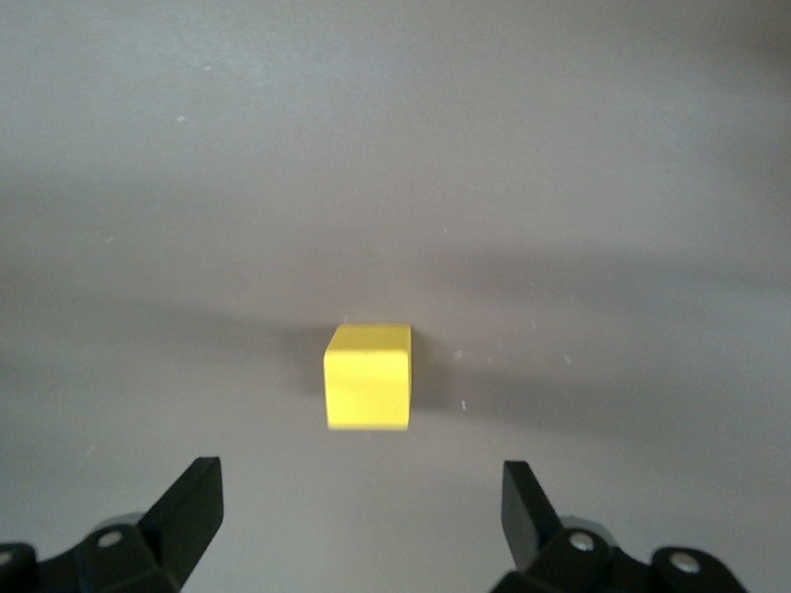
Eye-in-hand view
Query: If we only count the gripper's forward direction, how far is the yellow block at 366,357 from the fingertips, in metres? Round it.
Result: 0.11 m.
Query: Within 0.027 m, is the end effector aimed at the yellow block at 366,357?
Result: yes
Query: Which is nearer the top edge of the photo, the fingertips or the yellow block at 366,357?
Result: The yellow block at 366,357.
